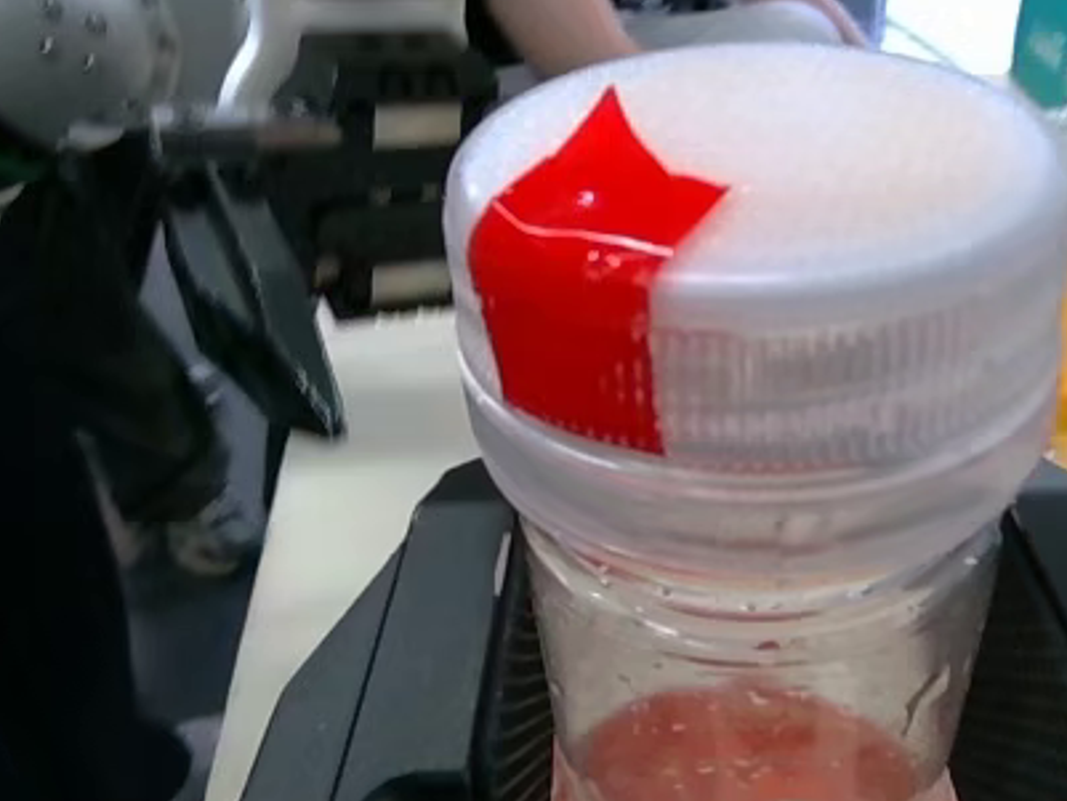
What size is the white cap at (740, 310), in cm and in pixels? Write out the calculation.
Actual size ~ 3.5 cm
Opposite edges: (458, 310), (1060, 310)
Size in pixels = 1060 - 458 = 602 px
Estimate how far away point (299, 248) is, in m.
0.21
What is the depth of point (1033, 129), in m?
0.07
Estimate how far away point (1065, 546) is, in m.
0.07
